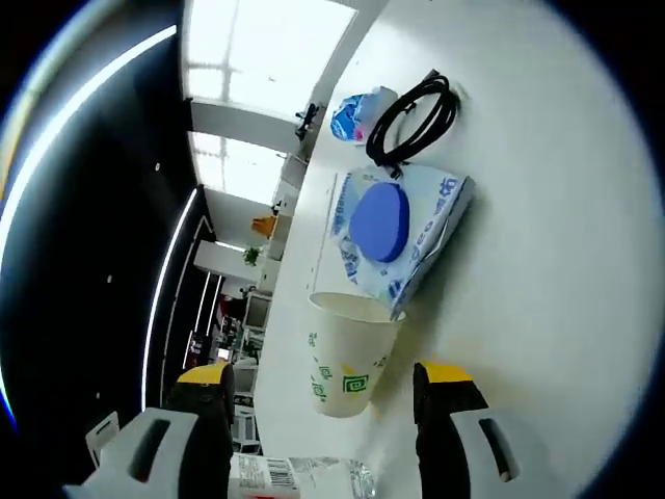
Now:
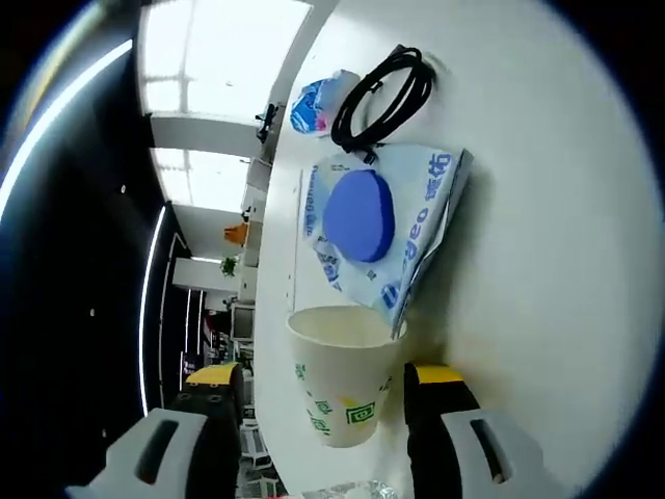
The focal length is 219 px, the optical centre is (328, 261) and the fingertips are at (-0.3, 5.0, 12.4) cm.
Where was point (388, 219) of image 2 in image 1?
[403, 227]
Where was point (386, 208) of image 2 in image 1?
[403, 217]
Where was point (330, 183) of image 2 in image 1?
[361, 190]
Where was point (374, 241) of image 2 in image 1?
[390, 244]
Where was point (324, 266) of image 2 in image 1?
[345, 263]
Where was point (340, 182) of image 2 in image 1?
[369, 190]
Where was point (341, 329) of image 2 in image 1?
[352, 308]
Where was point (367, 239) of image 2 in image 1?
[384, 242]
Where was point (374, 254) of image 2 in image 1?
[389, 255]
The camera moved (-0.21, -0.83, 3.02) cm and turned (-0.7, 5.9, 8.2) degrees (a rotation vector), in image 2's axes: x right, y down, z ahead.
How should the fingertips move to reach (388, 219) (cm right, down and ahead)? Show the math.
Same point in image 1: (403, 227)
Lens distortion: too large to triangulate
Depth by eye ≈ 14.1 cm
Right of the camera ≈ 4.0 cm
Down from the camera ≈ -2.8 cm
Offset = (right, down, depth) − fingertips = (4.0, -2.8, 14.1) − (-0.3, 5.0, 12.4) = (4.3, -7.8, 1.7) cm
Between the fingers? no
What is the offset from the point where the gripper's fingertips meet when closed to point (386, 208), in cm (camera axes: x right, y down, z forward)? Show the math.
Same point in image 1: (403, 217)
Lens distortion: too large to triangulate
Depth by eye ≈ 14.3 cm
Right of the camera ≈ 3.9 cm
Down from the camera ≈ -3.6 cm
Offset = (right, down, depth) − fingertips = (3.9, -3.6, 14.3) − (-0.3, 5.0, 12.4) = (4.2, -8.6, 1.9) cm
Between the fingers? no
